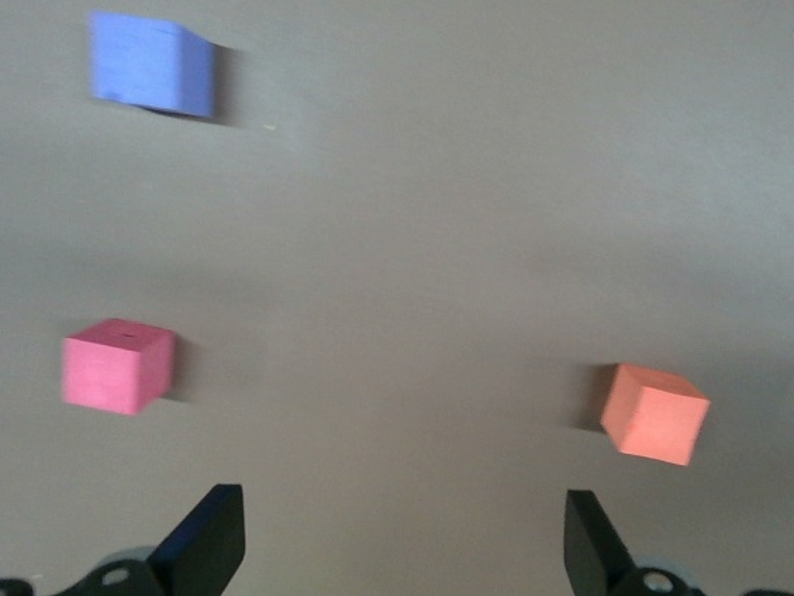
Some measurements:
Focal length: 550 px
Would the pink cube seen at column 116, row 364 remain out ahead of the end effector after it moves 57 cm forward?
No
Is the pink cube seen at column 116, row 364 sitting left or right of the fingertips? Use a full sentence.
The lateral correction needed for the pink cube seen at column 116, row 364 is to the left.
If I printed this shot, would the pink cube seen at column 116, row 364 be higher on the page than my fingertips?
Yes.
